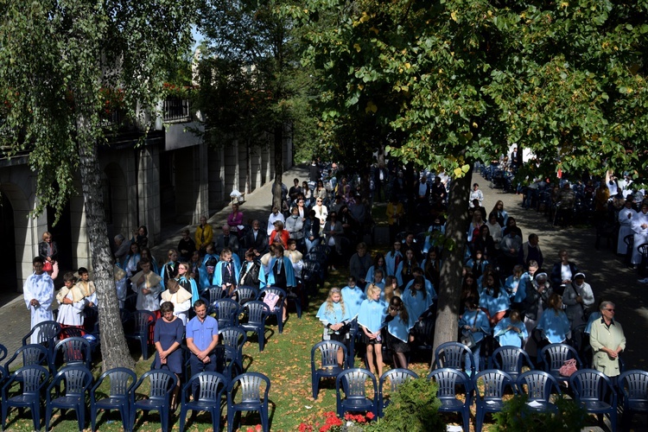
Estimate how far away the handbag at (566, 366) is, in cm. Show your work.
Edge pixels: (568, 359), (568, 377)
Physical size: about 26.2 cm
Size in pixels = 377 - 359 = 18 px
Focal length: about 790 px
Distance from the camera = focal length * physical size / size in pixels = 790 * 26.2 / 18 = 1149.9 cm
